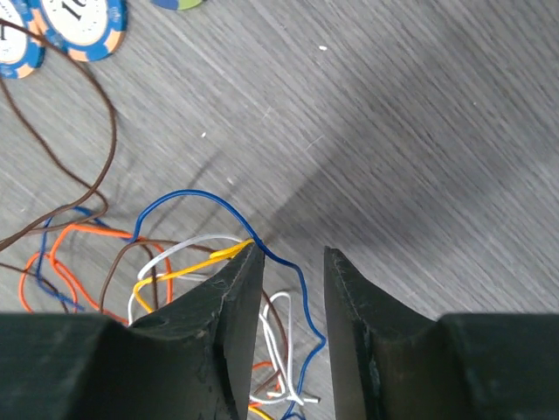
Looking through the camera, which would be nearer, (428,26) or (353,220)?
(428,26)

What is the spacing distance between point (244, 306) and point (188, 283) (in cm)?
10.3

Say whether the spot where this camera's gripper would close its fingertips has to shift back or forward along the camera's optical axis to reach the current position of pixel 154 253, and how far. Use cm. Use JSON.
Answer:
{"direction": "forward", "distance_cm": 4.2}

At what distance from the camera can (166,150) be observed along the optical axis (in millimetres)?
162

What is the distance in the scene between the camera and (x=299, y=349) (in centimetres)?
19.4

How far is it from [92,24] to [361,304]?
14.0 cm

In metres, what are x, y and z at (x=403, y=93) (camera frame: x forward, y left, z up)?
(0.125, -0.042, 0.039)

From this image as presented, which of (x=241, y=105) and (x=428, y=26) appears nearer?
(x=428, y=26)

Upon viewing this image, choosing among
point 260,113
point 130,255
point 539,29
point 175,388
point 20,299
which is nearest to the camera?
point 175,388

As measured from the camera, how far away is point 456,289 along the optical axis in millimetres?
152

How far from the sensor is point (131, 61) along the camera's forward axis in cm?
14.9

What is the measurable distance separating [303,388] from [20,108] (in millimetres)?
197

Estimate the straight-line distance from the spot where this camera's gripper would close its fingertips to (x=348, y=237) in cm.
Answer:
2.5

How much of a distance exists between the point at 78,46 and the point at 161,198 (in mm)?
67

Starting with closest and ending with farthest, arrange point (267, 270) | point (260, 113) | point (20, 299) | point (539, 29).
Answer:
point (539, 29) < point (260, 113) < point (267, 270) < point (20, 299)

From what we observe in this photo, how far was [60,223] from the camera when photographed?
20.2 centimetres

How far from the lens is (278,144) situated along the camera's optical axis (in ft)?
0.48

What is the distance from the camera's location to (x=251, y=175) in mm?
156

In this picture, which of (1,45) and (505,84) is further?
(1,45)

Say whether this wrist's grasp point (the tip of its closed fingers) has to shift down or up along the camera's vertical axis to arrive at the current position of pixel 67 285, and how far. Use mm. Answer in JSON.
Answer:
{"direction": "down", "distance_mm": 26}

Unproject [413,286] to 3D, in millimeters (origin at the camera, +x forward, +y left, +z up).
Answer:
(157, -57, -32)

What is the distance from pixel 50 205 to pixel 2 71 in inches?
2.55

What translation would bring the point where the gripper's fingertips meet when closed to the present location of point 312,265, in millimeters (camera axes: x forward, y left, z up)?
(18, -10, -7)

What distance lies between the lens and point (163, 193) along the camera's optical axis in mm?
173

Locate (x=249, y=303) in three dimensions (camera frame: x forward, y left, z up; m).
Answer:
(0.107, 0.008, -0.026)

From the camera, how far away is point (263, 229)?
0.545 ft
